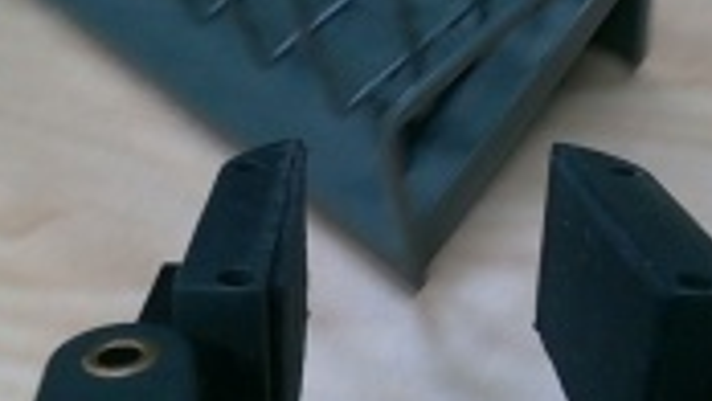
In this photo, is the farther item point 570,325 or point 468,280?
point 468,280

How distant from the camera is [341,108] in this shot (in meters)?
0.231

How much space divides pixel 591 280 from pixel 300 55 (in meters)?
0.167

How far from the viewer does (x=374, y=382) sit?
0.675 feet

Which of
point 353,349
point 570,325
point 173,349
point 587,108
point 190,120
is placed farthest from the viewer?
point 190,120

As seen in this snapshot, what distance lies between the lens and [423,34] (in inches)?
9.11

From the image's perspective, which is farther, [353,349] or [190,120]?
[190,120]

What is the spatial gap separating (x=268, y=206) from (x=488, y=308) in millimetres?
130

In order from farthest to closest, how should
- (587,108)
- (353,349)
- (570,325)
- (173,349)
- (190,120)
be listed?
(190,120) > (587,108) > (353,349) > (570,325) > (173,349)

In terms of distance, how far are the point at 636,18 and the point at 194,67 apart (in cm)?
12.4

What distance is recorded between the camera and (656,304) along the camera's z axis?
0.247 feet

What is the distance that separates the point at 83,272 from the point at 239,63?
0.237 feet

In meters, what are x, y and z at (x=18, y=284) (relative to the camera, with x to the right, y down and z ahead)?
(-0.093, 0.023, 0.245)

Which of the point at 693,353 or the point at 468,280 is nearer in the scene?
the point at 693,353

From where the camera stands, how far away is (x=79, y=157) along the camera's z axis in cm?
27.0

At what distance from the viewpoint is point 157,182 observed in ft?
0.843

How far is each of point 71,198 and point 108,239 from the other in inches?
0.87

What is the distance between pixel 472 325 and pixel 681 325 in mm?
135

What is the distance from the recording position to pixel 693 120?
232 mm

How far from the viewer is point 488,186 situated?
0.762ft

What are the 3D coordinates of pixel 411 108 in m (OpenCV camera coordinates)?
(0.012, -0.021, 0.201)

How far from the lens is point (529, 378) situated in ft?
0.651

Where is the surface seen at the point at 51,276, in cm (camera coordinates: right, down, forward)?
(-8.4, 2.1, 24.4)
